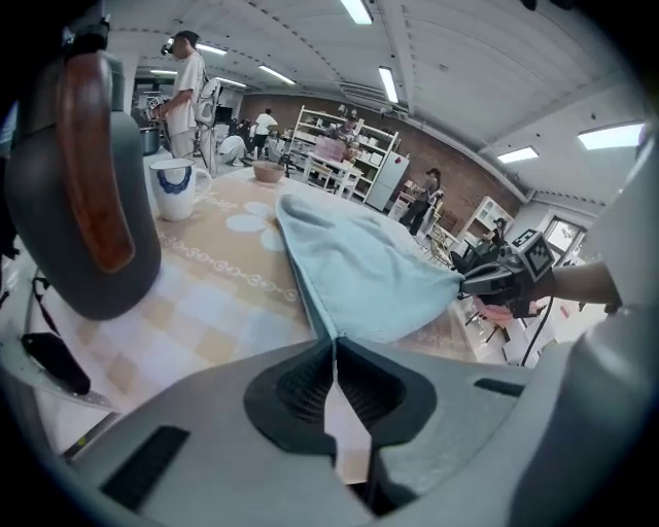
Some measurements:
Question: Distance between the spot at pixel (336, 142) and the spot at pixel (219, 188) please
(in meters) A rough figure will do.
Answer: 2.3

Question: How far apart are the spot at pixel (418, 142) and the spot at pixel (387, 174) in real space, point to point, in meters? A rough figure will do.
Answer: 1.3

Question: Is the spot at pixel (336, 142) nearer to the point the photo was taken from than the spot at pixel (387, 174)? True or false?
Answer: true

